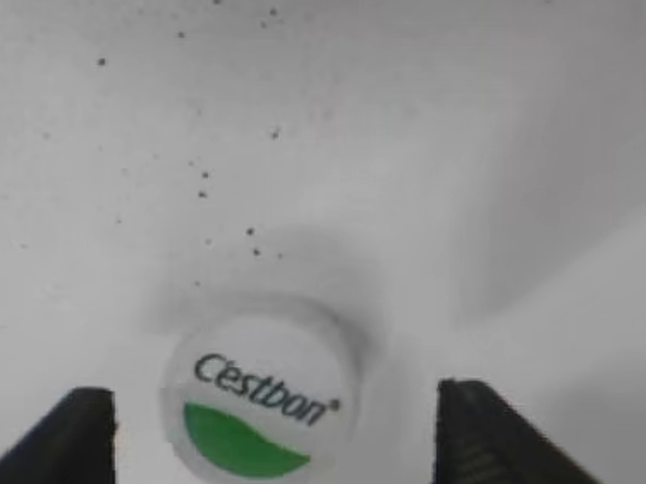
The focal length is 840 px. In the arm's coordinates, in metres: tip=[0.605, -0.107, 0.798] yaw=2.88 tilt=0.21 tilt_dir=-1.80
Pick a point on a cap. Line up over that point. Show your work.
Cap: at (258, 392)
Spot straight below the gripper: (278, 423)
Error right in the picture ≈ -0.003 m
Error up in the picture ≈ 0.005 m
Picture right, in the arm's axes = (cos(yaw), sin(yaw)) = (cos(2.88), sin(2.88)) = (-0.966, 0.259)
Picture up, in the arm's axes = (-sin(yaw), cos(yaw)) = (-0.259, -0.966)
Move = error right × picture right + error up × picture up = -0.003 × (-0.966, 0.259) + 0.005 × (-0.259, -0.966) = (0.002, -0.006) m
New position = tip + move = (0.605, -0.107) + (0.002, -0.006) = (0.607, -0.113) m
Length of the move = √(0.002² + (-0.006)²) = 0.006 m
Lined up already (within 0.02 m)? 0.006 < 0.02, so yes
